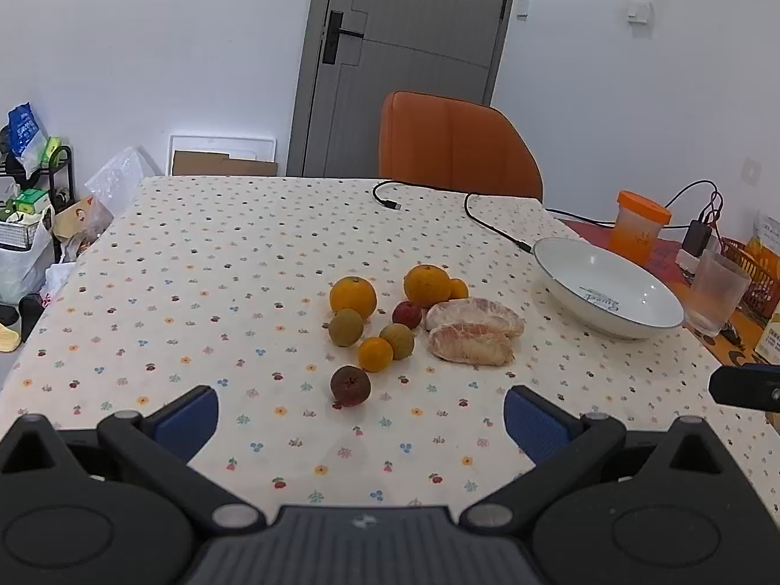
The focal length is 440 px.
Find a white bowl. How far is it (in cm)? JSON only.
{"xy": [609, 293], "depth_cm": 50.4}
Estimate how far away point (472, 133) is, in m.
0.937
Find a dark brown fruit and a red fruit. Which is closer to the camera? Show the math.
Dark brown fruit: pixel (350, 385), depth: about 27.3 cm
Red fruit: pixel (408, 314), depth: about 36.6 cm
Depths: 27.3 < 36.6
Answer: dark brown fruit
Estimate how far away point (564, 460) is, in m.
0.073
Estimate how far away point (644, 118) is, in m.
1.041
